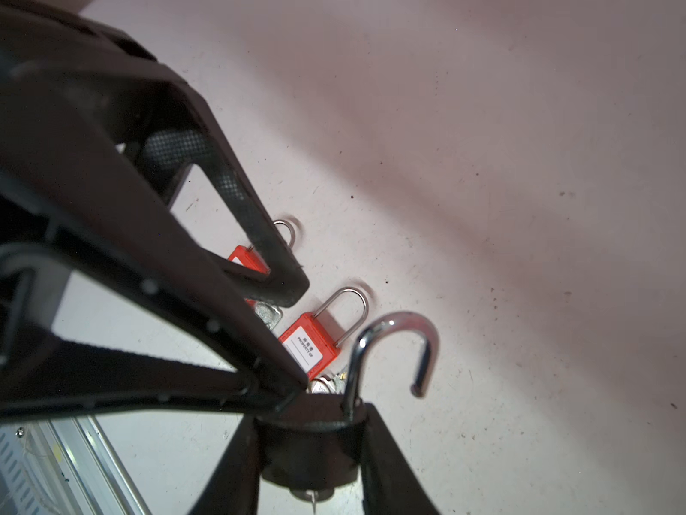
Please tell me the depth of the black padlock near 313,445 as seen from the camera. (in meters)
0.080
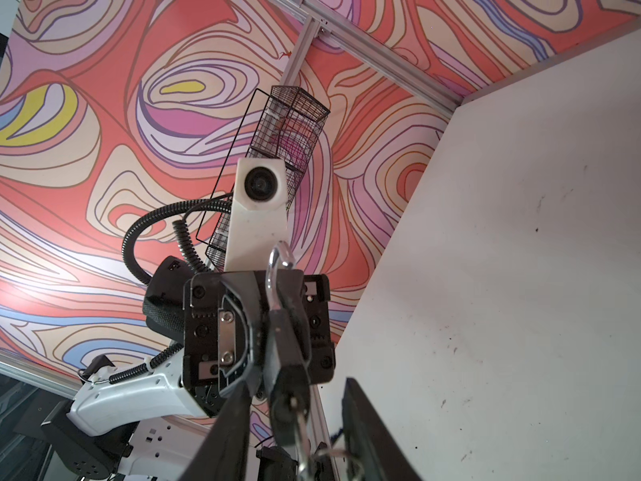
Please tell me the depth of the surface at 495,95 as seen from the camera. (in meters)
0.536
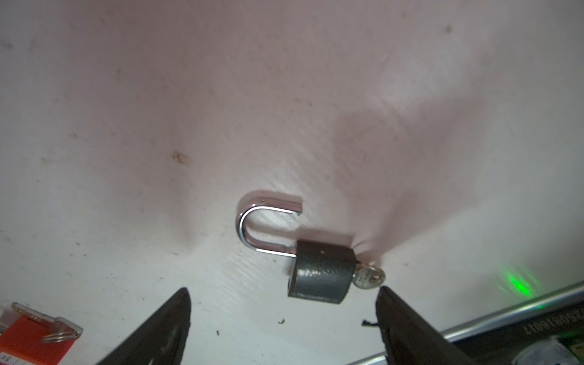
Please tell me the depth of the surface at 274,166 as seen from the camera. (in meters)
0.085
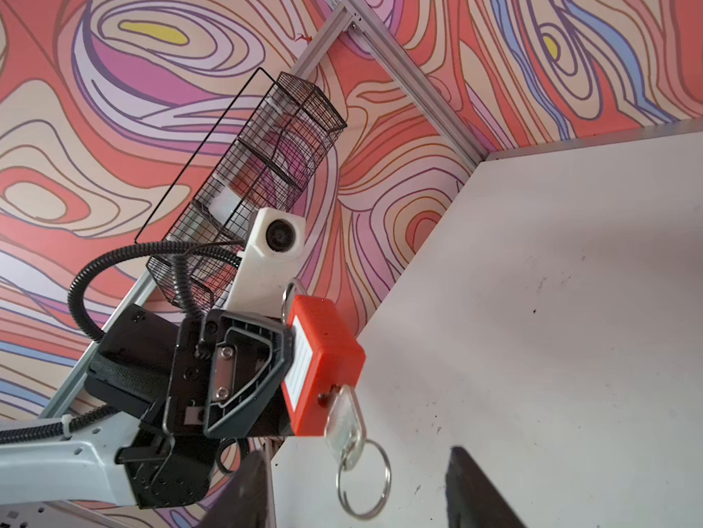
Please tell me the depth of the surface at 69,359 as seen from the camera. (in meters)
0.618
